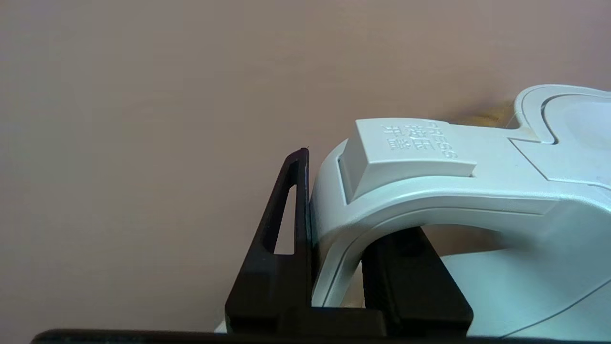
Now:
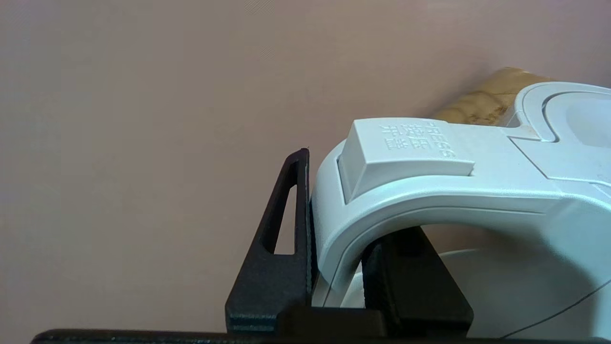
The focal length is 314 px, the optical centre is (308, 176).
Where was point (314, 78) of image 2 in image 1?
[347, 55]
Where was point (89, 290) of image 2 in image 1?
[27, 223]
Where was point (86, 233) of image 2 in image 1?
[45, 156]
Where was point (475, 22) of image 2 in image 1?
[504, 48]
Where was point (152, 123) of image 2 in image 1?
[164, 51]
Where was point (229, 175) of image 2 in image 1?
[228, 132]
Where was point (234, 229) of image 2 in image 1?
[213, 191]
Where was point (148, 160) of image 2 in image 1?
[146, 91]
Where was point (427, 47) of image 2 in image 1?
[457, 59]
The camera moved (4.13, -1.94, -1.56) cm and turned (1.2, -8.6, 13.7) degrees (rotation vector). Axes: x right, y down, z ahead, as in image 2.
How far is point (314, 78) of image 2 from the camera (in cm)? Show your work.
Match in image 1: (347, 55)
Lens distortion: small
Corrected for the turn = (347, 55) rotated by (-1.2, 8.6, -13.7) degrees = (365, 48)
Shift in x = 365 − 314 = 51 px
Pixels from centre = 365 − 308 = 57 px
Depth = (focal length × move right − pixels from centre × move ahead) ÷ shift = (314 × 4.13 − 57 × (-1.56)) ÷ 51 = (1296.82 − (-88.92)) ÷ 51 = 1385.74 ÷ 51 = 27.2 cm
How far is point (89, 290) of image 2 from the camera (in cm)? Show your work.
Match in image 1: (27, 223)
Lens distortion: small
Corrected for the turn = (27, 223) rotated by (-1.2, 8.6, -13.7) degrees = (118, 278)
Shift in x = 118 − 89 = 29 px
Pixels from centre = 118 − 308 = -190 px
Depth = (focal length × move right − pixels from centre × move ahead) ÷ shift = (314 × 4.13 − (-190) × (-1.56)) ÷ 29 = (1296.82 − 296.4) ÷ 29 = 1000.42 ÷ 29 = 34.5 cm
